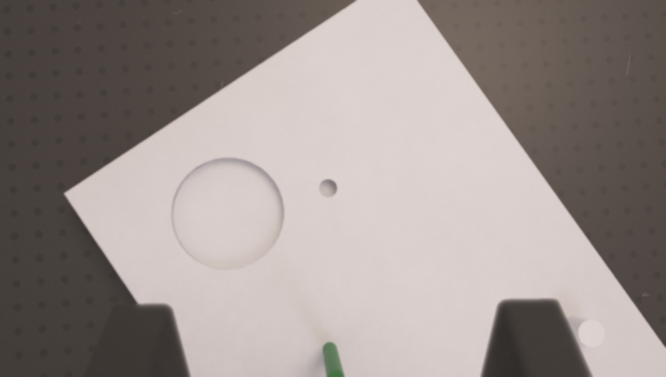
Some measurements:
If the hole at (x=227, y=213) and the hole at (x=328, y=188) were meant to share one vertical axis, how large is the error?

Approximately 3.4 cm.

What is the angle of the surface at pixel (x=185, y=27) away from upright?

Approximately 90 degrees.

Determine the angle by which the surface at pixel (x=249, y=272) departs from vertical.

Approximately 90 degrees.

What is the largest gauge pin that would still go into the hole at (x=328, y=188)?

Approximately 0.6 cm.

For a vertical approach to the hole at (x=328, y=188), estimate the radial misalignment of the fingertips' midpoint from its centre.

Approximately 3.3 cm.

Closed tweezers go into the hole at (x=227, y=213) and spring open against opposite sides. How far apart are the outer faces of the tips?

Approximately 3.7 cm.

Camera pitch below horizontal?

Approximately 85 degrees.

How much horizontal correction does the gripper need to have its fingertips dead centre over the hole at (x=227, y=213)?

Approximately 3.9 cm.

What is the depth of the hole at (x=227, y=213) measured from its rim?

Approximately 0.4 cm.

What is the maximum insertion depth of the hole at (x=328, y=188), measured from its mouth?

Approximately 0.4 cm.

